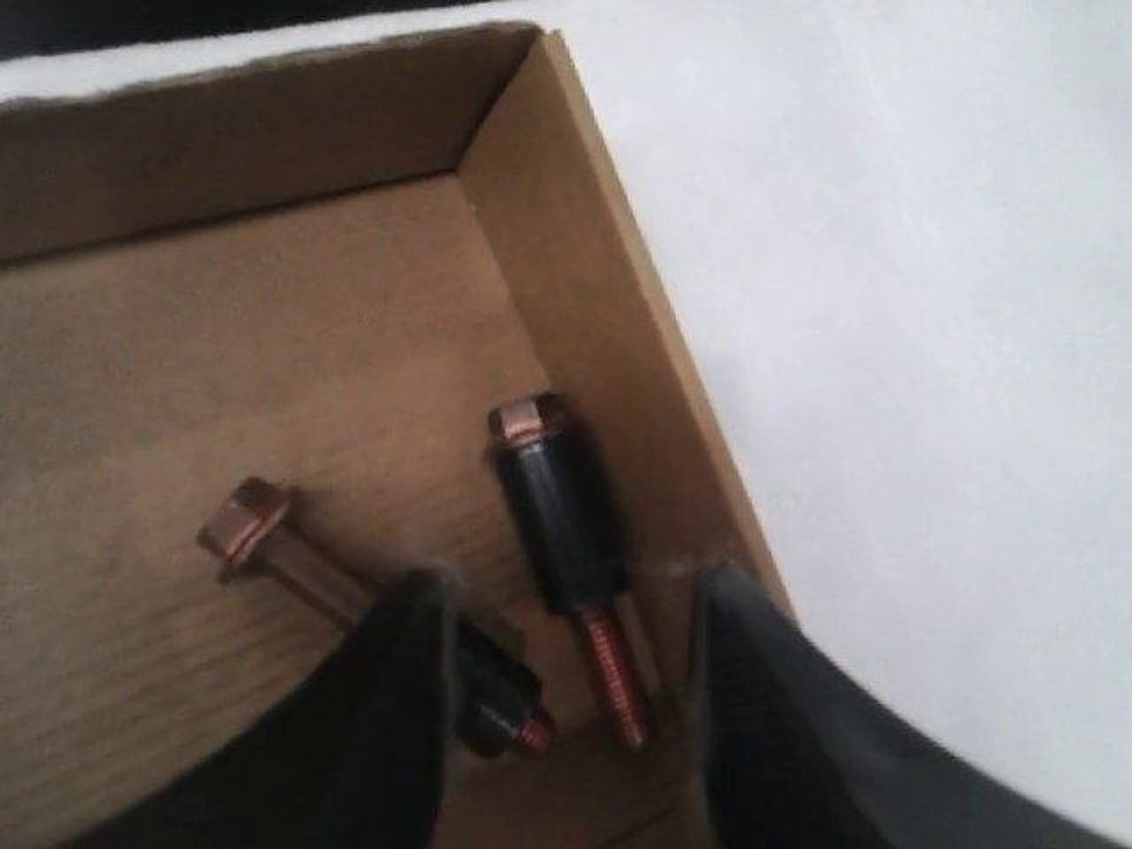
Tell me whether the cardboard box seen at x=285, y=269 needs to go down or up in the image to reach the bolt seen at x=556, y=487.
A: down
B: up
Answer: A
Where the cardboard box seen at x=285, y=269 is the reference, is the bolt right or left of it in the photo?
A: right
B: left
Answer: A
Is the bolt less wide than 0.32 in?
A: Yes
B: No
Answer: B
